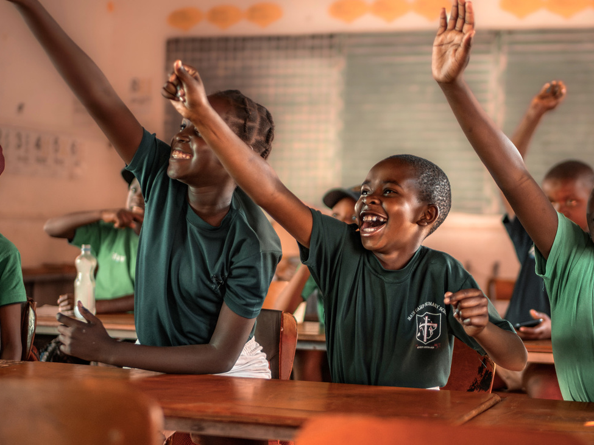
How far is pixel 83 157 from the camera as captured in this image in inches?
196

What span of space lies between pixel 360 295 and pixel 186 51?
13.5 ft

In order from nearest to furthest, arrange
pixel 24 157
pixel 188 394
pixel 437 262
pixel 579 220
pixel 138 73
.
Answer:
1. pixel 188 394
2. pixel 437 262
3. pixel 579 220
4. pixel 24 157
5. pixel 138 73

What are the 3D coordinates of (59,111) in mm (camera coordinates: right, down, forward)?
(-1711, -799, 4728)

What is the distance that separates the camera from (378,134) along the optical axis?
16.2ft

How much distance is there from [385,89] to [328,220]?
11.2ft

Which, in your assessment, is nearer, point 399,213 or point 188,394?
point 188,394

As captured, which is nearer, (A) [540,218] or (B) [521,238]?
(A) [540,218]

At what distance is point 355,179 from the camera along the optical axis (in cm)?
500

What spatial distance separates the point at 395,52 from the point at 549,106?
9.36ft

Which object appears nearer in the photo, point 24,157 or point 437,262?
point 437,262

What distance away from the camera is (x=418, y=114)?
15.9 ft

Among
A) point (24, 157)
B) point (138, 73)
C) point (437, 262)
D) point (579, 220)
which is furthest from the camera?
point (138, 73)

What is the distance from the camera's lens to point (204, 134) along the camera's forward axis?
1504 millimetres

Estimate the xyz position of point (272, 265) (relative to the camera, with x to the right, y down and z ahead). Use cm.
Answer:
(-7, 12, 179)

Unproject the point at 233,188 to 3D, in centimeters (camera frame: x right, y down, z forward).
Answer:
(-18, -10, 189)

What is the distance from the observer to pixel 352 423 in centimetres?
77

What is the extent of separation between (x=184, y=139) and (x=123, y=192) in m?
3.81

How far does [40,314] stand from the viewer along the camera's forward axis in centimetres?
316

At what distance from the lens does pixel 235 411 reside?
115 cm

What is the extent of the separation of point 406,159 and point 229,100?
531mm

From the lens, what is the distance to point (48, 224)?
358cm

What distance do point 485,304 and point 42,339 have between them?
2.45 meters
